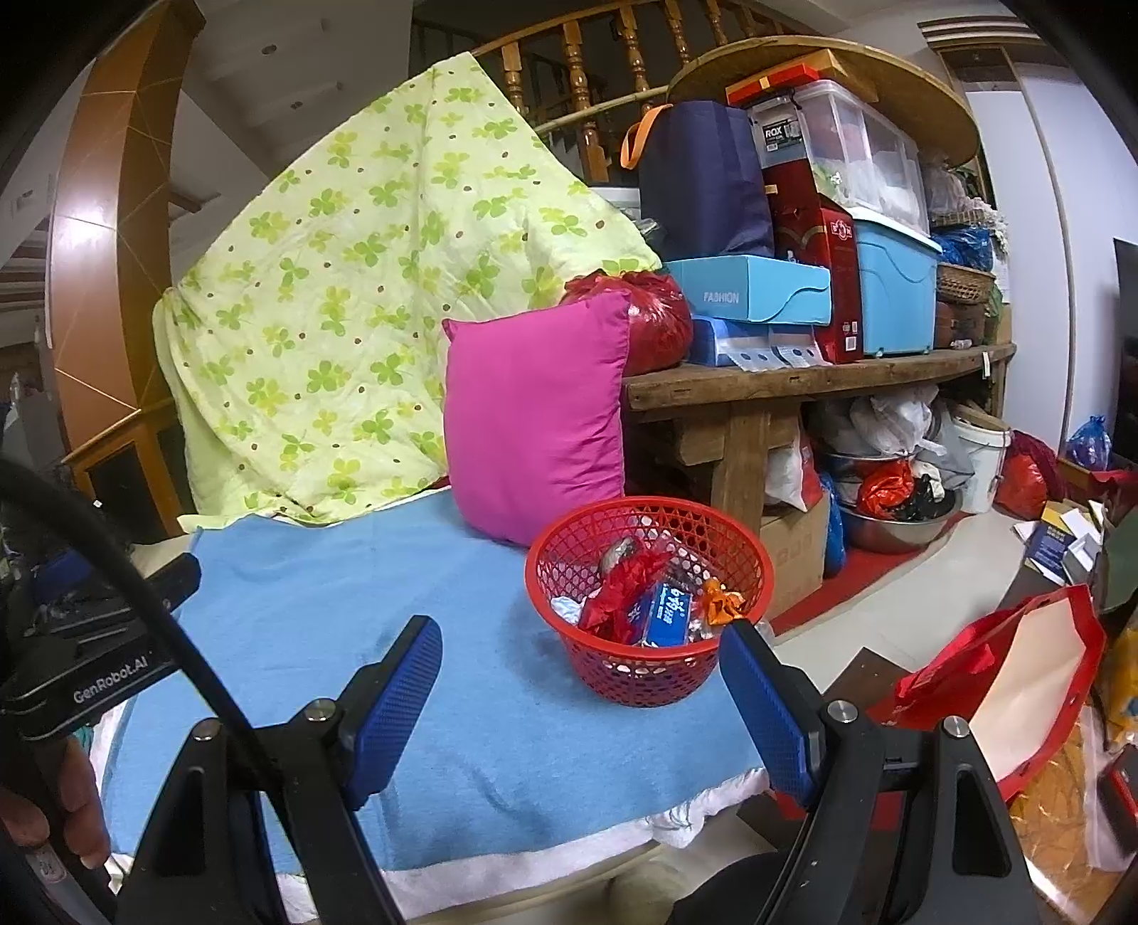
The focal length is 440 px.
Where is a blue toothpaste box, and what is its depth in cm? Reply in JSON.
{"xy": [661, 615], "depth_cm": 39.5}
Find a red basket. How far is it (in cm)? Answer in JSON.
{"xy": [713, 544], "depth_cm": 50.6}
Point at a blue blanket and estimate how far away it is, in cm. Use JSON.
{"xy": [516, 759], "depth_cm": 37.4}
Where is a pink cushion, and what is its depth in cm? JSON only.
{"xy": [531, 413], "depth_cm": 58.6}
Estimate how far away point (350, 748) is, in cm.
6.8
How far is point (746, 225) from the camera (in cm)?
68.1
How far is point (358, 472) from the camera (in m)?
1.07
